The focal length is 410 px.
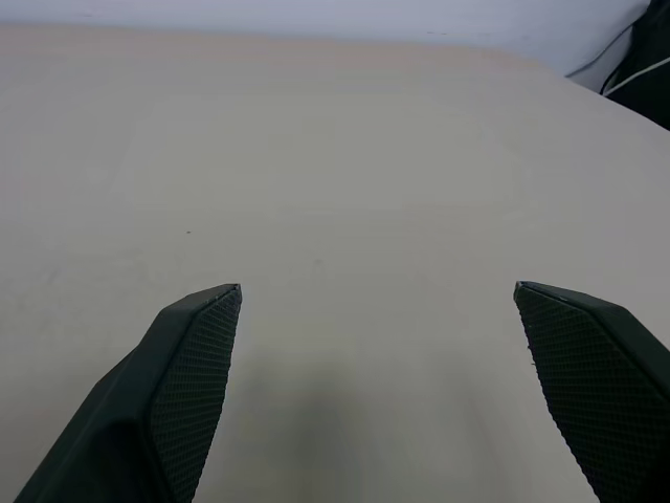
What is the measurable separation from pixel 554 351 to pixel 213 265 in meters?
0.15

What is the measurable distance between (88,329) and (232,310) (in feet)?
0.34

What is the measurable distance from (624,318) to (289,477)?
0.296ft

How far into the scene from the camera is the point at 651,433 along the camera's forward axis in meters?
0.06

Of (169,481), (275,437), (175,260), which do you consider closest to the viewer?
(169,481)

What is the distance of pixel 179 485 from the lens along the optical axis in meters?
0.07

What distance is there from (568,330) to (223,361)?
0.235 ft

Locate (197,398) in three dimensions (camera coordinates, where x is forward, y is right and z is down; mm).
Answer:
(75, -24, 27)

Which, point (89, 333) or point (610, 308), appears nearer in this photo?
point (610, 308)

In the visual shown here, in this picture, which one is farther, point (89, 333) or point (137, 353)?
point (89, 333)

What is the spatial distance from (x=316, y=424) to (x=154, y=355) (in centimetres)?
7.4

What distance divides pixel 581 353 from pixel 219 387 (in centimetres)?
7.2

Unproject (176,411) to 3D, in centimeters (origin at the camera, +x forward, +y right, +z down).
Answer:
(6.6, -2.5, 2.6)

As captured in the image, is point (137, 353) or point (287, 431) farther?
point (287, 431)

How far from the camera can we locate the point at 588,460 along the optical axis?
7.4 centimetres

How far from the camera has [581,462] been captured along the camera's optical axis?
7.6 centimetres

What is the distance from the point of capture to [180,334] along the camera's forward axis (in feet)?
0.23

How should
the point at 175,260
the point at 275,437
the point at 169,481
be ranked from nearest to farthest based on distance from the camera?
the point at 169,481, the point at 275,437, the point at 175,260

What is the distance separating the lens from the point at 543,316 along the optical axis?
90mm

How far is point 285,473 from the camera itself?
113 millimetres

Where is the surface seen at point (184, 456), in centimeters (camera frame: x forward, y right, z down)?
(6.8, -2.4, 3.4)

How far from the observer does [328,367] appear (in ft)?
0.46

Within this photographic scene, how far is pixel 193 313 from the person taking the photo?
0.250 feet
